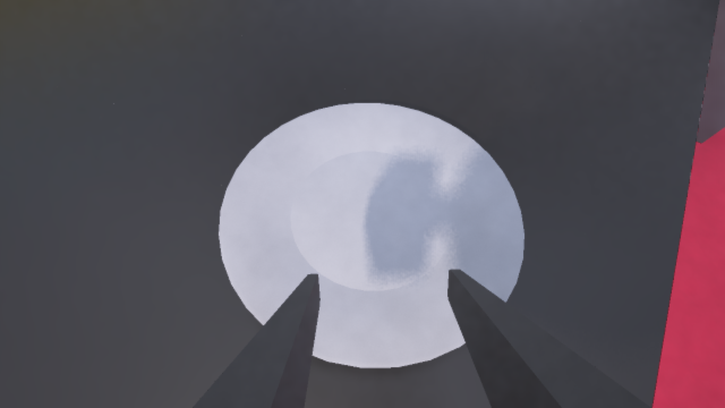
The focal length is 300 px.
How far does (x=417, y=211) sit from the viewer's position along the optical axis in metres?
0.259

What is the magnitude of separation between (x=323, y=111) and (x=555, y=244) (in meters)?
0.244

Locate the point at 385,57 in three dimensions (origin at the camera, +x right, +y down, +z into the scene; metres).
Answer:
(0.031, -0.194, 0.391)

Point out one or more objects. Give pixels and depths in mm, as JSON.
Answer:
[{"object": "plate", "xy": [370, 229], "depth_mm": 248}]

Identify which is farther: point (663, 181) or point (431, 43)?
point (431, 43)

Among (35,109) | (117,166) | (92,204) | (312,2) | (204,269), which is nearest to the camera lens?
(204,269)

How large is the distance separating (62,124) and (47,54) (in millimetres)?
148

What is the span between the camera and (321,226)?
0.248 m

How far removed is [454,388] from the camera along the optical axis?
19.2 cm

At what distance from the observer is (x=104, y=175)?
0.274 metres

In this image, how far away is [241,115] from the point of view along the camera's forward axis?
0.323 meters

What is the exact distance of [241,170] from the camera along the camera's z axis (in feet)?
0.840

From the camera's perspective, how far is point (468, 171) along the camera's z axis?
272 millimetres

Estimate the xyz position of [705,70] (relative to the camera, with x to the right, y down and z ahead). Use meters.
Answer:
(0.459, -0.178, 0.396)

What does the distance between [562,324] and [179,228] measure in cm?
30.7

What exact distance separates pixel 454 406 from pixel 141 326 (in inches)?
8.55

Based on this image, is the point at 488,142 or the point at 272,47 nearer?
the point at 488,142

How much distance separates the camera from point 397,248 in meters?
0.239
